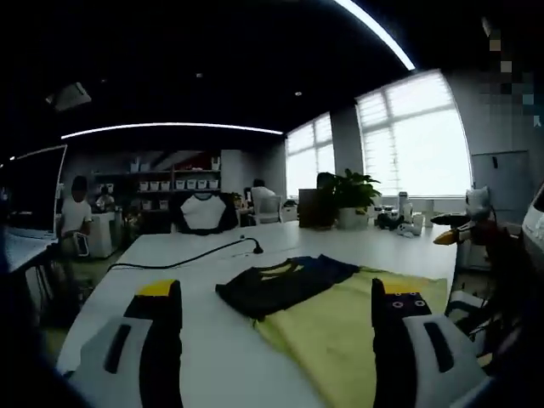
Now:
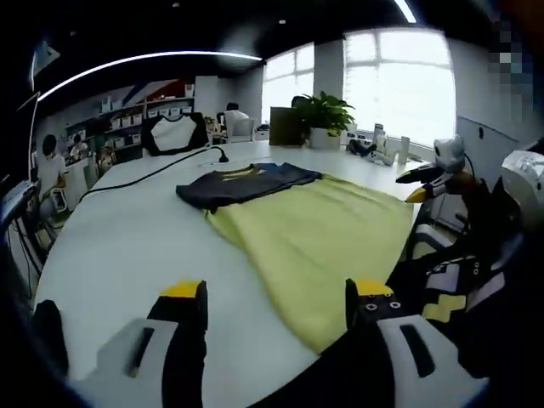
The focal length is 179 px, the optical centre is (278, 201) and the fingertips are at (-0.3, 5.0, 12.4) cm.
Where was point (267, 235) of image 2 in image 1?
[316, 346]
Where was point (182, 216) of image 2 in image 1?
[226, 322]
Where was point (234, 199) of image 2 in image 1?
[279, 306]
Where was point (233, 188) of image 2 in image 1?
[275, 291]
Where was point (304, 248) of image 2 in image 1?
[351, 354]
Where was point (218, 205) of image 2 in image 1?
[265, 313]
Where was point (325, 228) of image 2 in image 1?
[368, 330]
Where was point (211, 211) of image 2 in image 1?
[258, 320]
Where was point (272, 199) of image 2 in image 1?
[314, 301]
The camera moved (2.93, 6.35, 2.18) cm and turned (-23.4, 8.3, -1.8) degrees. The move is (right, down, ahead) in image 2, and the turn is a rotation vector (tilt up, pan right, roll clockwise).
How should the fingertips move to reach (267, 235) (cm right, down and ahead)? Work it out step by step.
Same point in image 1: (316, 346)
Lens distortion: too large to triangulate
Estimated depth ≈ 21.9 cm
Right of the camera = (x - centre x) · depth / focal length = (267 - 278) · 21.9 / 179 = -1.3 cm
Down from the camera = (y - centre y) · depth / focal length = (235 - 201) · 21.9 / 179 = 4.2 cm
Offset = (right, down, depth) - fingertips = (-1.3, 4.2, 21.9) - (-0.3, 5.0, 12.4) = (-1.0, -0.8, 9.5) cm
Would the fingertips close on that exact spot? no
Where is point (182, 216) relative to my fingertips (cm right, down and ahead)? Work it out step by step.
Same point in image 1: (226, 322)
Lens distortion: too large to triangulate
Estimated depth ≈ 25.9 cm
Right of the camera ≈ -15.5 cm
Down from the camera ≈ 2.3 cm
Offset = (right, down, depth) - fingertips = (-15.5, 2.3, 25.9) - (-0.3, 5.0, 12.4) = (-15.2, -2.7, 13.5) cm
Would the fingertips close on that exact spot? no
